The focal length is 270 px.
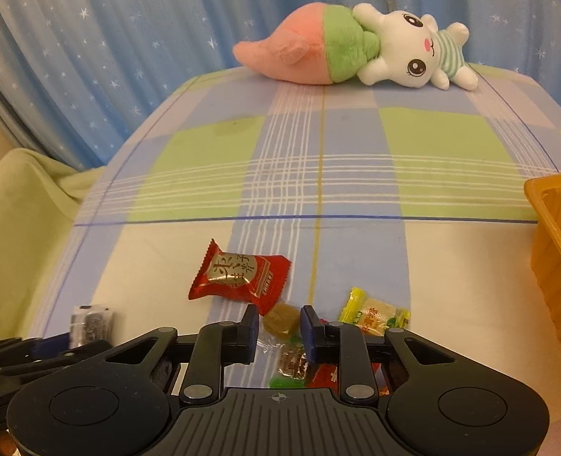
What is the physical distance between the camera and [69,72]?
2.031 feet

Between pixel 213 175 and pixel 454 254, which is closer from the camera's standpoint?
pixel 454 254

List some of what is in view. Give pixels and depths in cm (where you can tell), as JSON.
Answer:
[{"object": "yellow candy", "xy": [375, 313], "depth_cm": 16.1}, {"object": "orange tray", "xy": [553, 227]}, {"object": "clear-wrapped brown candy", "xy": [279, 319]}]

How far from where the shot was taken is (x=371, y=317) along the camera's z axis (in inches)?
6.30

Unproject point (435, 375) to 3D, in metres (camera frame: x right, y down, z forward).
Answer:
(0.040, 0.037, 0.056)

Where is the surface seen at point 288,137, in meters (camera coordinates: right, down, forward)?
(0.009, -0.105, 0.308)

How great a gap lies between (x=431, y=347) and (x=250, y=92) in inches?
17.45

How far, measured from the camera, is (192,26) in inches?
19.61

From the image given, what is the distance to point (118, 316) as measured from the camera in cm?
21.6

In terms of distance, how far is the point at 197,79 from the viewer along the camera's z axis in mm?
550

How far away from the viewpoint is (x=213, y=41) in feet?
1.732

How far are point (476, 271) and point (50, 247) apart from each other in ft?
4.191

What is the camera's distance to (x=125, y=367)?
0.058 metres

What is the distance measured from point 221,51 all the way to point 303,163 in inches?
18.70

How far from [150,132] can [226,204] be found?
275 mm

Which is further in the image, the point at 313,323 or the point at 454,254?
the point at 454,254

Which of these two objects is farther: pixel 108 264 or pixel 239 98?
pixel 239 98

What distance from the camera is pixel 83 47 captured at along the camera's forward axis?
1.662ft
